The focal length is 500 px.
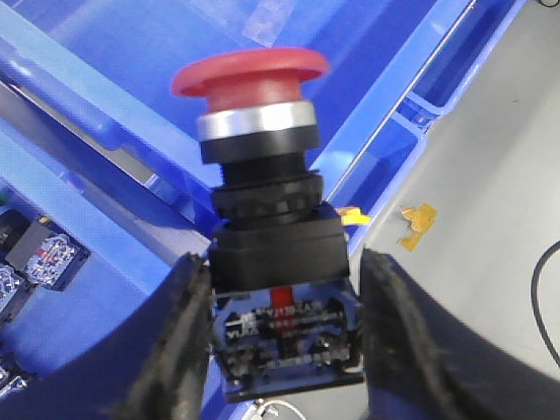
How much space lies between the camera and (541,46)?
1382mm

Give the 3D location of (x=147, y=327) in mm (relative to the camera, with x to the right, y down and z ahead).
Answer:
(-22, 19, 85)

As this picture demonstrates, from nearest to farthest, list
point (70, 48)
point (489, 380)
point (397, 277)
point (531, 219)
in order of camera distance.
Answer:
point (489, 380) < point (397, 277) < point (70, 48) < point (531, 219)

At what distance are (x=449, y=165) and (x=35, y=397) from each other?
1.307 m

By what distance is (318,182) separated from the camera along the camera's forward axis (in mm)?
115

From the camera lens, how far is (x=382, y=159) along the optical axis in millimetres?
1001

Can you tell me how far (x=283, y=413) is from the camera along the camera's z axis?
102.6 centimetres

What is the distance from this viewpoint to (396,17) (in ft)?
1.509

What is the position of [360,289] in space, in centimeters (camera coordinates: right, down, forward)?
(1.9, 1.8, 11.7)

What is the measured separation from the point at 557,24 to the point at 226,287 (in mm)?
1620

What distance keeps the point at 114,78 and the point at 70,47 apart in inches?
1.81

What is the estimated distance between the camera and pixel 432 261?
1.207 metres

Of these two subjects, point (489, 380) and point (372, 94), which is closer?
point (489, 380)

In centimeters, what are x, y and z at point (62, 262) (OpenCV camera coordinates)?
(-14.8, 3.5, 34.4)

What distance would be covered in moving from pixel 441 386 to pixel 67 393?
5.0cm

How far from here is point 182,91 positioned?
0.363ft

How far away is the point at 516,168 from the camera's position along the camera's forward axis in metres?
1.278

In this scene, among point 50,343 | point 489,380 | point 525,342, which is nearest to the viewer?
point 489,380

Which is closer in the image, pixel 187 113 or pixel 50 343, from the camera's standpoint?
pixel 50 343

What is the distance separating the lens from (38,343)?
1.172 ft

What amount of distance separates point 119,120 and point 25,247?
0.523ft

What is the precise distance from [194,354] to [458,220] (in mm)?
1227

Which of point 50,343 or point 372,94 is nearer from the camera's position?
point 372,94
